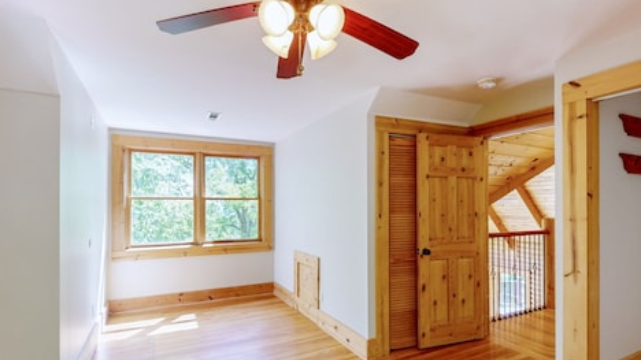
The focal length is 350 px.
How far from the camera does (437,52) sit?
2.27 meters

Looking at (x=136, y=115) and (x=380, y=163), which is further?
(x=136, y=115)

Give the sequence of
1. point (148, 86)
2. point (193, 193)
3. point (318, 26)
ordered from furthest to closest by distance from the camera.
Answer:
point (193, 193), point (148, 86), point (318, 26)

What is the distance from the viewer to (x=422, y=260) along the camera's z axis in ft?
10.4

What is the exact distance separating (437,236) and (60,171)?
9.83ft

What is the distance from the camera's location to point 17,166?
6.77 ft

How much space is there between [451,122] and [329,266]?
193 centimetres

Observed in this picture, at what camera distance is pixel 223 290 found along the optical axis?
15.6ft

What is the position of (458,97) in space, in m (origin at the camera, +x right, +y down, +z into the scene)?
(1.24, -0.73, 3.19)

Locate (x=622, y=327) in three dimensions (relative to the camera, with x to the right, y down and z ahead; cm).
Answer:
(221, 109, 246)

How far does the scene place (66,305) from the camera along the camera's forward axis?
2240 mm

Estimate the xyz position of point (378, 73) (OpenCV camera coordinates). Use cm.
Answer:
(43, -77, 260)

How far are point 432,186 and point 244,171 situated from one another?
2.92 metres

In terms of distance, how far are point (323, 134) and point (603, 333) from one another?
2913mm

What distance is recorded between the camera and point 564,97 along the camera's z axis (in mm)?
2336

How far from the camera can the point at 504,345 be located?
3.22m

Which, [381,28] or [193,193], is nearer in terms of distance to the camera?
[381,28]

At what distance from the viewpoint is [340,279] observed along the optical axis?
3438mm

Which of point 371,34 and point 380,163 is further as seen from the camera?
point 380,163

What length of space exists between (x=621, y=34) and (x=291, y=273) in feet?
12.9

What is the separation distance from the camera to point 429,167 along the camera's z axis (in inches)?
128

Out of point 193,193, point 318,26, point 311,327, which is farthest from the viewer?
point 193,193

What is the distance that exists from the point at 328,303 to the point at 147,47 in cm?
281
